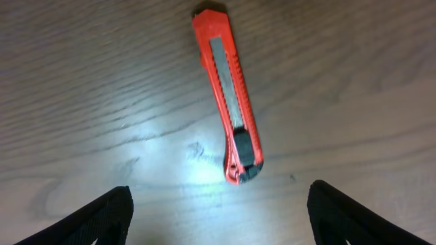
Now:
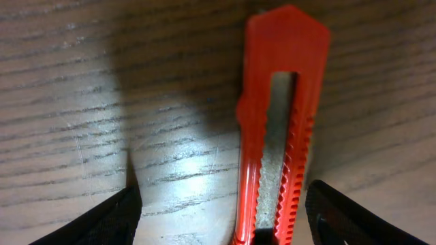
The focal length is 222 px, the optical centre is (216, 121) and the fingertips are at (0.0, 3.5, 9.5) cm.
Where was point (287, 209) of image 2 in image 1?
[244, 109]
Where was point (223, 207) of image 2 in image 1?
[211, 122]
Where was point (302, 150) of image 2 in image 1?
[237, 73]
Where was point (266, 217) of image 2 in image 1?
[237, 119]
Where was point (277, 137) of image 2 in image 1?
[224, 69]
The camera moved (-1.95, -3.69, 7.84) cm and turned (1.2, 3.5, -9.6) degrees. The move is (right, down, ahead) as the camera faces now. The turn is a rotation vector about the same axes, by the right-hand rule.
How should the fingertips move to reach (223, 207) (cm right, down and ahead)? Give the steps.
Same point in image 1: (211, 122)
Lens distortion: small
With the camera's turn undone = (211, 122) rotated by (-1.2, -3.5, 9.6) degrees = (197, 125)
Disparity in y = 125 - 207 = -82 px
Pixels from centre = 125 - 121 = 4 px
Depth = (focal length * move down - pixels from centre * move ahead) / disparity = (222 * (-3.69) - 4 * 7.84) / (-82) = (-819.18 - 31.36) / (-82) = -850.54 / (-82) = 10.4 cm
Right of the camera = (x - centre x) * depth / focal length = (223 - 216) * 10.4 / 222 = 0.3 cm
Down from the camera = (y - centre y) * depth / focal length = (207 - 121) * 10.4 / 222 = 4.0 cm
Offset = (right, down, depth) - fingertips = (0.3, 4.0, 10.4) - (0.0, 3.5, 9.5) = (0.3, 0.5, 0.9) cm
Is that point where the fingertips would close? maybe
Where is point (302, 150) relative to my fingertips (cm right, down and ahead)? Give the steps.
Same point in image 1: (237, 73)
Lens distortion: small
With the camera's turn undone = (237, 73) rotated by (-1.2, -3.5, 9.6) degrees = (231, 81)
Disparity in x = 231 - 302 = -71 px
Pixels from centre = 231 - 216 = 15 px
Depth = (focal length * move right - pixels from centre * move ahead) / disparity = (222 * (-1.95) - 15 * 7.84) / (-71) = (-432.9 - 117.6) / (-71) = -550.5 / (-71) = 7.8 cm
Right of the camera = (x - centre x) * depth / focal length = (302 - 216) * 7.8 / 222 = 3.0 cm
Down from the camera = (y - centre y) * depth / focal length = (150 - 121) * 7.8 / 222 = 1.0 cm
Offset = (right, down, depth) - fingertips = (3.0, 1.0, 7.8) - (0.0, 3.5, 9.5) = (3.0, -2.5, -1.7) cm
Is that point where the fingertips would close? no
